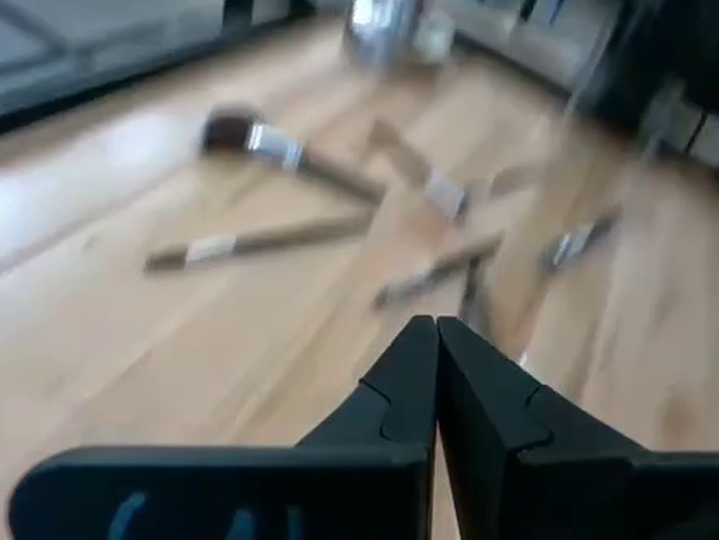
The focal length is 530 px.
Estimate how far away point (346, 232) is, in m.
0.370
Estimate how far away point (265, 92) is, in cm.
46.1
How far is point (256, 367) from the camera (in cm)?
27.8
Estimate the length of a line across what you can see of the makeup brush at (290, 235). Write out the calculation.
True span: about 15.1 cm
Edges: (148, 262), (370, 220)
Apparent span = sqrt((370 - 148)^2 + (262 - 220)^2) = 226 px
